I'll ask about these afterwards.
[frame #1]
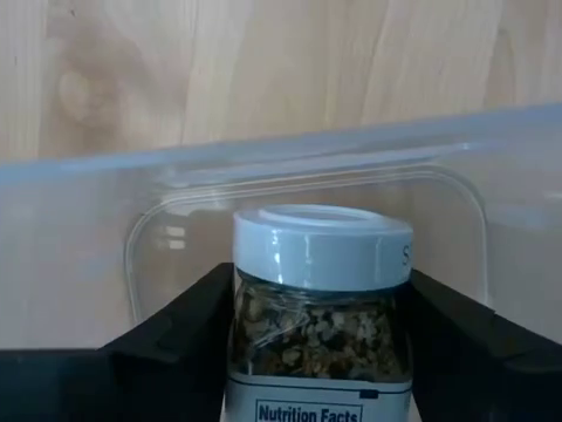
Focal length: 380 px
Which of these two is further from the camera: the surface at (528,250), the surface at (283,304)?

surface at (528,250)

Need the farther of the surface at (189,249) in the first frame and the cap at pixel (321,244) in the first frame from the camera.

surface at (189,249) in the first frame

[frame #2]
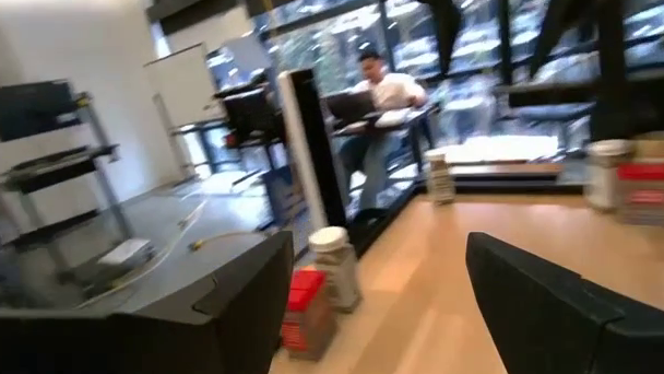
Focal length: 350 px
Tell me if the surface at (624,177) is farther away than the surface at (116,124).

No.

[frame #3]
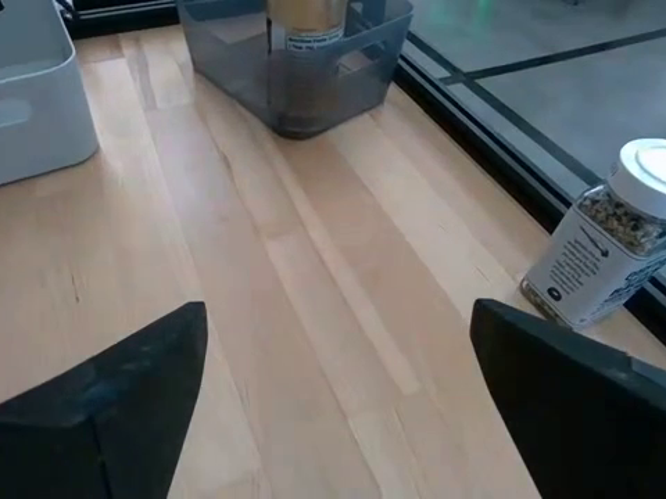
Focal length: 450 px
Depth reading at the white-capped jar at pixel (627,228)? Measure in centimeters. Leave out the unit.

22.5

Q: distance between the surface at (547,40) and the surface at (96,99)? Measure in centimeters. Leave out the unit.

281.8

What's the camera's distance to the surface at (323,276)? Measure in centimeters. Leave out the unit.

29.5

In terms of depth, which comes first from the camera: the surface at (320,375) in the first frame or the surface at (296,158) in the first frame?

surface at (320,375) in the first frame

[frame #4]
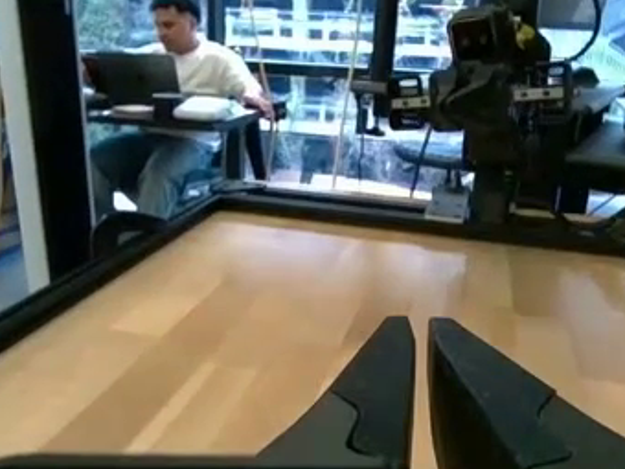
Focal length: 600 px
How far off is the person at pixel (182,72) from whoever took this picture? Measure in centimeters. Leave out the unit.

247.9

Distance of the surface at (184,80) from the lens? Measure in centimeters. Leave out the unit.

247.6

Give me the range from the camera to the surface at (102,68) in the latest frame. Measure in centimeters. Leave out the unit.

232.9

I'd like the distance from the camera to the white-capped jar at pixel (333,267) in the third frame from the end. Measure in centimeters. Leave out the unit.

44.6

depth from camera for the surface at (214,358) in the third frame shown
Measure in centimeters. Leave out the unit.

25.1

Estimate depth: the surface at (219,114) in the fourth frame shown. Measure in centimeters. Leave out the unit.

203.1

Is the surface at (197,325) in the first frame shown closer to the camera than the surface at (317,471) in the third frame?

Yes.

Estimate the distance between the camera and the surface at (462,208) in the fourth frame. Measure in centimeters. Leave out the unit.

76.9

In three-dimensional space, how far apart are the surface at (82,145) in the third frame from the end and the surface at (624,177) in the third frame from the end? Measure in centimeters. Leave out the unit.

393.5

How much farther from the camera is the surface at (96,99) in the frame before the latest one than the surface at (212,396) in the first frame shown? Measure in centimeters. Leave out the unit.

33.0

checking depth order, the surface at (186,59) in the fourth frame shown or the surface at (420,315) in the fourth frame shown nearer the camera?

surface at (420,315) in the fourth frame shown

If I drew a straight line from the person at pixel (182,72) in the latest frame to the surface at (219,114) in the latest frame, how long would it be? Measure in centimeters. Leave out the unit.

56.2

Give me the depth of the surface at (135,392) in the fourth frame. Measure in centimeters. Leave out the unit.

41.8

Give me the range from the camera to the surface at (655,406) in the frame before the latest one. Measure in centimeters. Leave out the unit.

6.5

